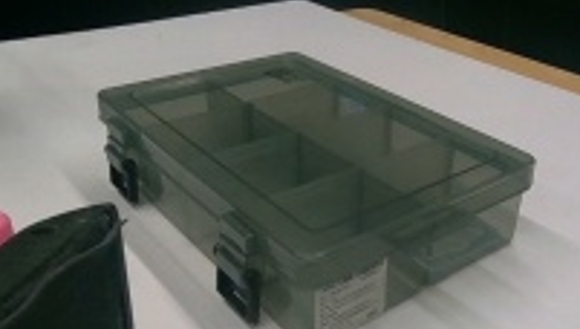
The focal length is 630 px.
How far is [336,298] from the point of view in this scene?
0.760 feet

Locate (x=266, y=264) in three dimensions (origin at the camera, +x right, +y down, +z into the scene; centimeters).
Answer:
(-0.8, 3.8, 24.0)

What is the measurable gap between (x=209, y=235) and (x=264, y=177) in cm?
4.8

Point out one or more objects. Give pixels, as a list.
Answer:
- box [307, 174]

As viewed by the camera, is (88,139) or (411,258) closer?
(411,258)

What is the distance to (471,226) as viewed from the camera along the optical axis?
0.866ft

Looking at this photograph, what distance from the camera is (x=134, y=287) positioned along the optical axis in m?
0.28

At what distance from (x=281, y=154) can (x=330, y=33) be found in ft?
1.14

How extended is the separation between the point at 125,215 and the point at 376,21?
1.576ft

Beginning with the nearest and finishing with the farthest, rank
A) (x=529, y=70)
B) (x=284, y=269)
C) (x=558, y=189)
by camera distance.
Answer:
1. (x=284, y=269)
2. (x=558, y=189)
3. (x=529, y=70)

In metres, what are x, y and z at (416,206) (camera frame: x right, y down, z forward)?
(0.051, 0.017, 0.247)

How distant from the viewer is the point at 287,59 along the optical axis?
0.41 m

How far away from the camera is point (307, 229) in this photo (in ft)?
0.76

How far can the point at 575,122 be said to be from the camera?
1.400 feet

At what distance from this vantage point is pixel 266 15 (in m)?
0.70

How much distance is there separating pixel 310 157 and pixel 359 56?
27.1 centimetres

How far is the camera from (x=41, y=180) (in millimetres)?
369

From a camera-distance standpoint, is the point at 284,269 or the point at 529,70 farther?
the point at 529,70
